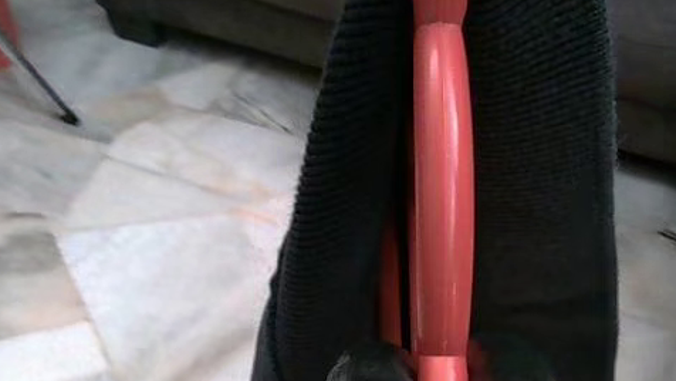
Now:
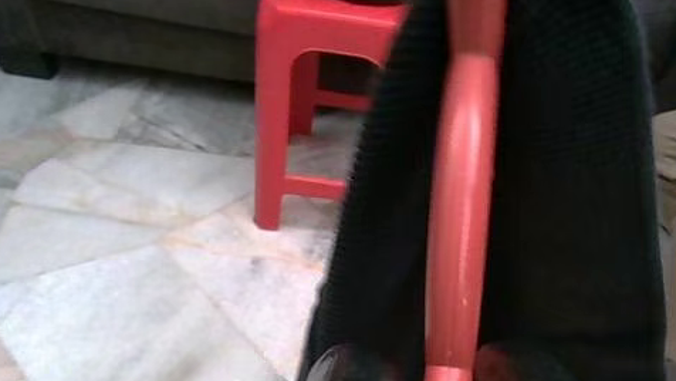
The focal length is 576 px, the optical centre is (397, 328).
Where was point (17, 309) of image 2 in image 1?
[93, 255]
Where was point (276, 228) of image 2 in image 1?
hidden
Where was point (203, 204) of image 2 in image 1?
[280, 182]
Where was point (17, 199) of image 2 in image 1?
[110, 154]
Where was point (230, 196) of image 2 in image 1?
hidden
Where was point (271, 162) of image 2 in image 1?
hidden
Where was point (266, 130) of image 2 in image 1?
hidden
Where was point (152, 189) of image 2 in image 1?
[234, 162]
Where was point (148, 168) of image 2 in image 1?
[233, 142]
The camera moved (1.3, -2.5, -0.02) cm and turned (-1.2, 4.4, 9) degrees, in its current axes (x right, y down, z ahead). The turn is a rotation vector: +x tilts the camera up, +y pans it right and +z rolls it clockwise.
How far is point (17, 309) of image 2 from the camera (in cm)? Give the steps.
In image 1: (93, 255)
Lens distortion: small
Corrected for the turn = (93, 255) rotated by (1.2, -4.4, -9) degrees = (24, 294)
Parallax in y = 294 - 309 = -15 px
Pixels from centre = 294 - 328 = -34 px
Depth = (focal length · move down - pixels from centre · move ahead) / parallax = (576 · (-2.5) - (-34) · (-0.02)) / (-15) = (-1440 - 0.68) / (-15) = -1440.68 / (-15) = 96.0 cm
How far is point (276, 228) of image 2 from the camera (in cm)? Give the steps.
In image 1: hidden, so can't triangulate
Estimated depth ≈ 115.1 cm
